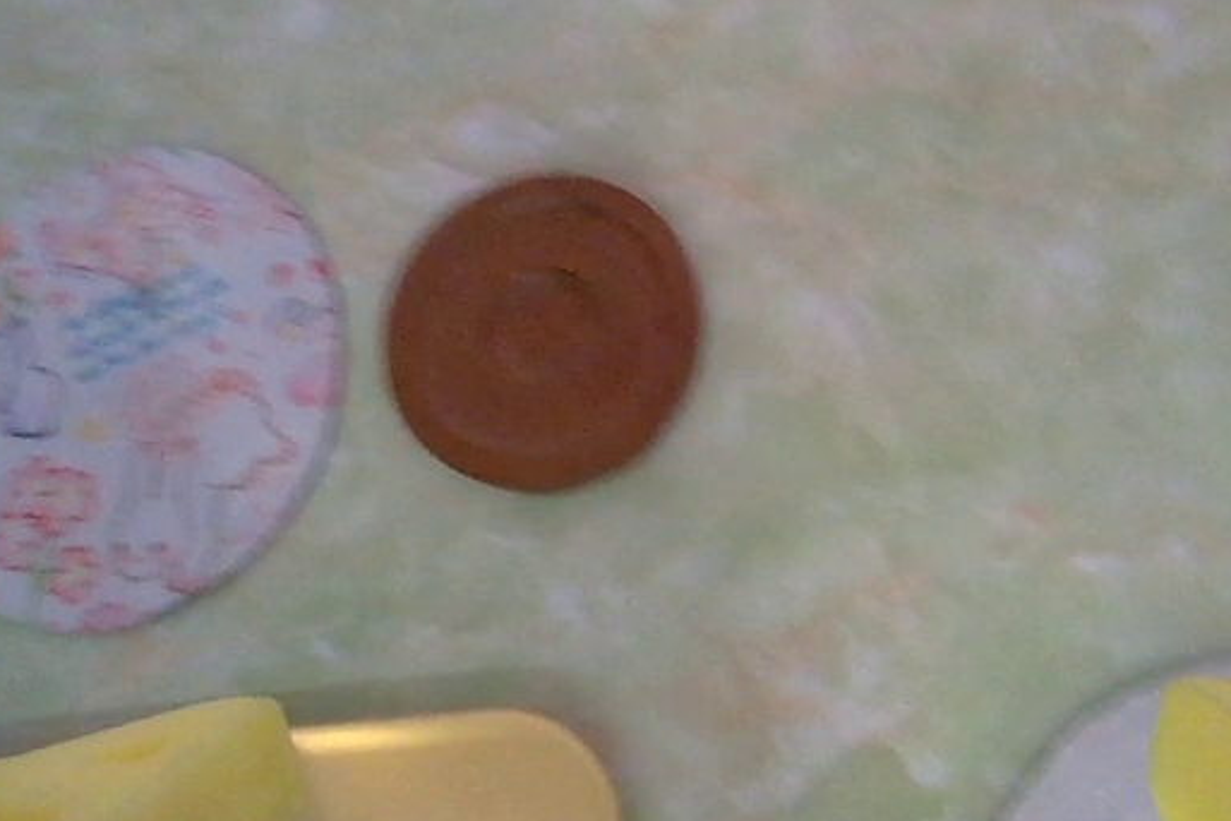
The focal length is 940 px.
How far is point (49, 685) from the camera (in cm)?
30.9
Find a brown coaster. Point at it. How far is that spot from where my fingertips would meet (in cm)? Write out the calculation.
Where the fingertips would meet: at (722, 732), depth ≈ 9.3 cm
Brown coaster: at (545, 306), depth ≈ 31.4 cm
Forward = object depth − fingertip depth = 31.4 − 9.3 = 22.1 cm
Right of the fingertips ≈ -5.5 cm
Down from the fingertips ≈ -5.7 cm
Total distance = √(forward² + right² + down²) = √(22.1² + (-5.5)² + (-5.7)²) = 23.5 cm
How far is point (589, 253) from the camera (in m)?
0.316
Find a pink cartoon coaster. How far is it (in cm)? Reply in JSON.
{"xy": [140, 339], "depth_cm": 34.0}
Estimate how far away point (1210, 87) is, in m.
0.311
